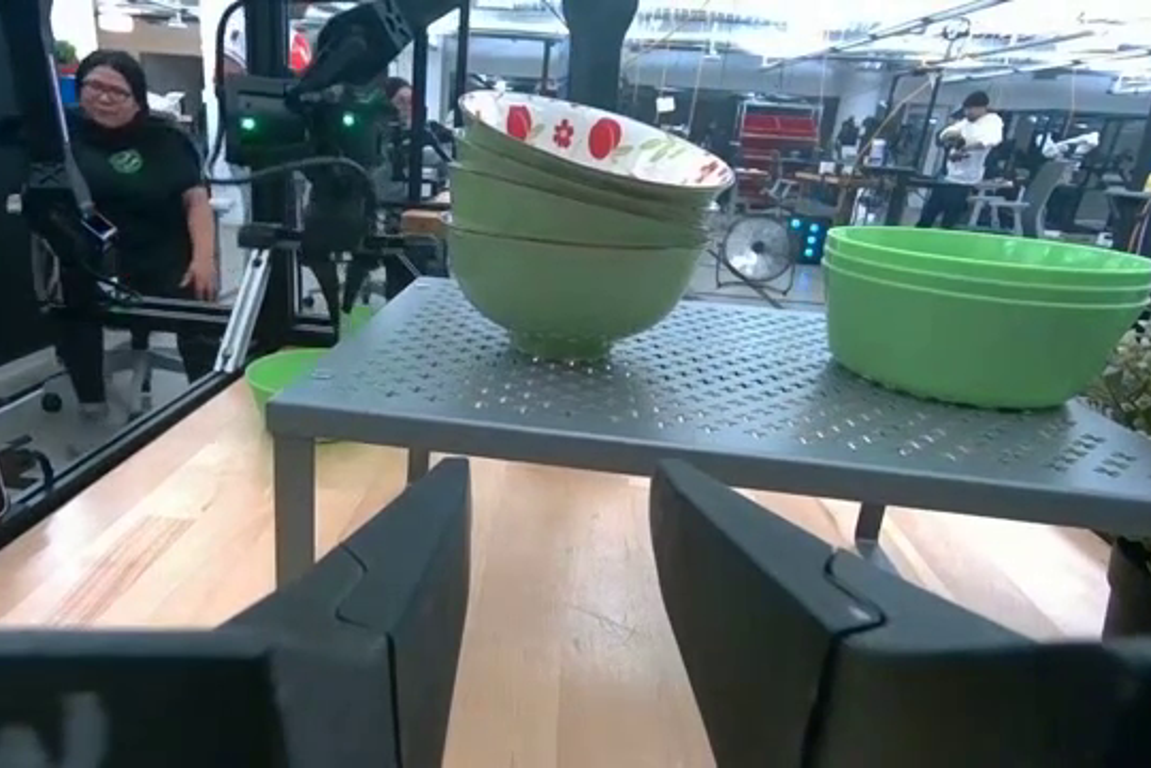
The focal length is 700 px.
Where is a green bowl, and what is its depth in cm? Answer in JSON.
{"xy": [576, 297], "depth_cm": 28.6}
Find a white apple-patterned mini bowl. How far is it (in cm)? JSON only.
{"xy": [576, 139], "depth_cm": 34.7}
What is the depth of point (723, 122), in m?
3.21
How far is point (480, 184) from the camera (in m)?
0.28
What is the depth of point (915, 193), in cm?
326.9
